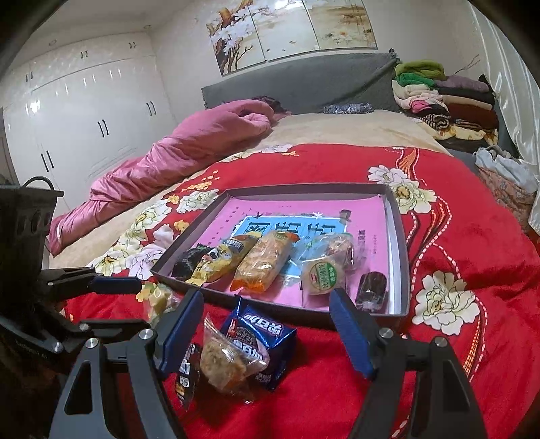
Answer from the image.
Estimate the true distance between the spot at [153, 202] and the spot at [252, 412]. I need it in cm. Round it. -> 70 centimeters or so.
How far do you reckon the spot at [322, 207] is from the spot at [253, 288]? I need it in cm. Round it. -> Around 19 centimeters.
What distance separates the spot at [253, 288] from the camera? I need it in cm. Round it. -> The camera is 20 centimeters from the spot at [253, 288].
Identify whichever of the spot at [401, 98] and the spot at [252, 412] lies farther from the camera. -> The spot at [401, 98] sits farther back.
